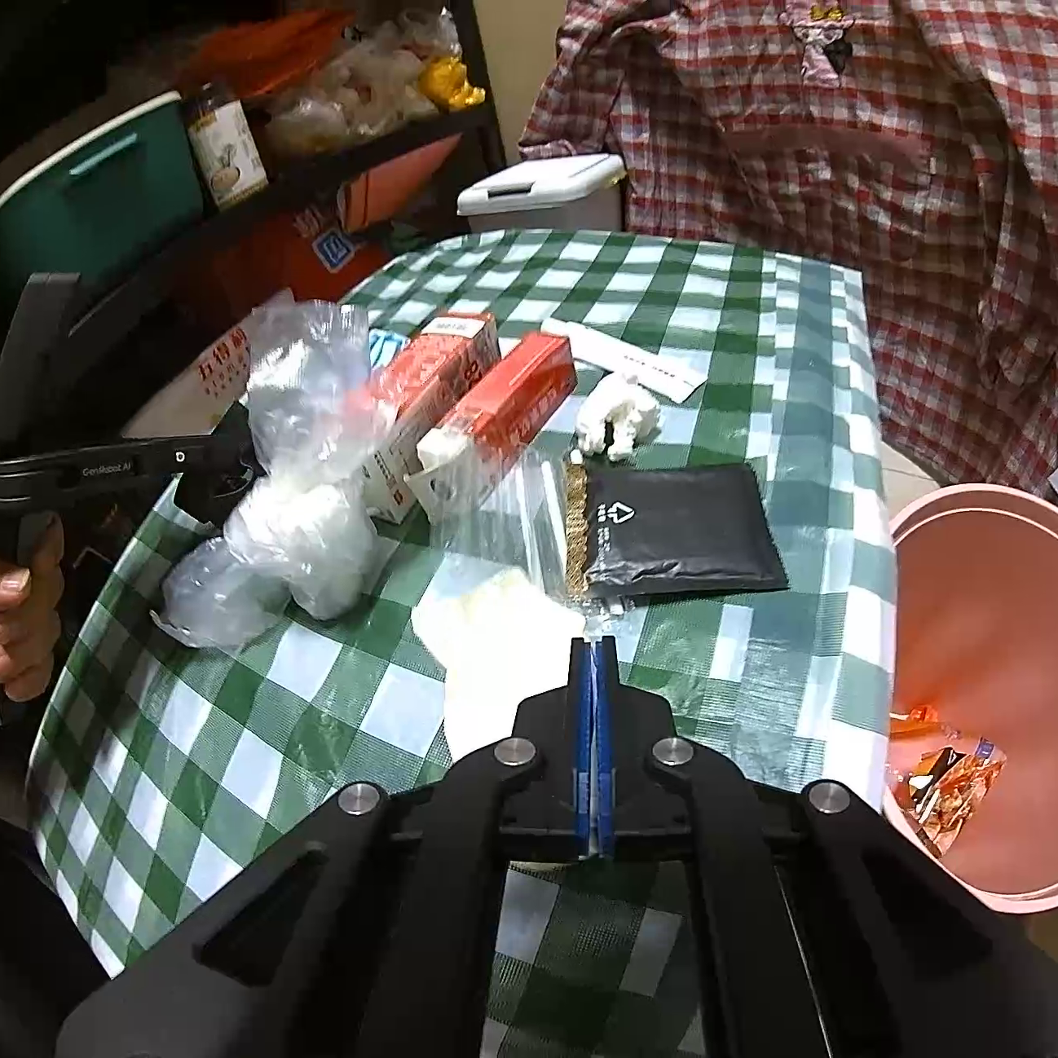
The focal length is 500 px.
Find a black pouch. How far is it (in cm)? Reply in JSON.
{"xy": [642, 530], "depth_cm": 20.2}
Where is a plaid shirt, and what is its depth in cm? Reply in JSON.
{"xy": [991, 309], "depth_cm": 35.1}
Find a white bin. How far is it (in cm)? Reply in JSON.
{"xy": [561, 191], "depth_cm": 52.3}
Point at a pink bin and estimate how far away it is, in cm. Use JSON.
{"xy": [982, 603], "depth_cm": 28.8}
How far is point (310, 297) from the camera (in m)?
0.51
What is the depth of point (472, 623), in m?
0.17
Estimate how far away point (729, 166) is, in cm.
58.1
